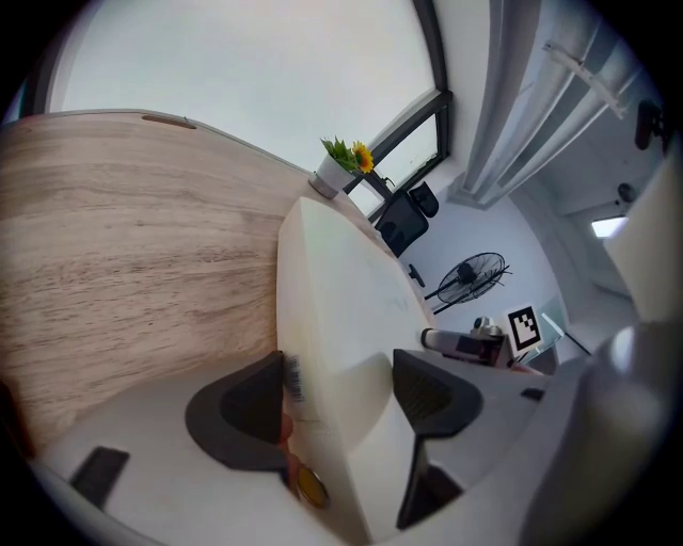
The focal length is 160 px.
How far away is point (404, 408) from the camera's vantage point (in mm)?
67

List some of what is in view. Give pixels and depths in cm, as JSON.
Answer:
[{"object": "case", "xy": [342, 289], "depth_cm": 10.7}]

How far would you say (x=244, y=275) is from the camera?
0.135 m

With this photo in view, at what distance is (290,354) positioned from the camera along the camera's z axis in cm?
8.4

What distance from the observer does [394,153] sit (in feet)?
3.788

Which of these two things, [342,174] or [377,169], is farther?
[377,169]

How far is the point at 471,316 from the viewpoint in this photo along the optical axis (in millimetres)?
2236

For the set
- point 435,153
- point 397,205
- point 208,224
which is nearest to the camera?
point 208,224

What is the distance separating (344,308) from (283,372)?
53mm

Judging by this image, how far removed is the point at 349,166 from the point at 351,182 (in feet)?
2.831

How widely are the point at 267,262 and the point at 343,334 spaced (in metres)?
0.118

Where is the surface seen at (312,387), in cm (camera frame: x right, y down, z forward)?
(-1.3, 5.5, 6.7)

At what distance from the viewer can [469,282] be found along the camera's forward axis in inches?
57.25

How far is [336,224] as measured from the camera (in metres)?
0.146

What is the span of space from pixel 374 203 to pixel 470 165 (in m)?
1.277

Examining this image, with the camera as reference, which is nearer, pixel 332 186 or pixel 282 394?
pixel 282 394

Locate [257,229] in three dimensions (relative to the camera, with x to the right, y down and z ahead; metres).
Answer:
(-0.101, -0.052, 0.182)

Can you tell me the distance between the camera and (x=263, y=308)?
0.425 ft
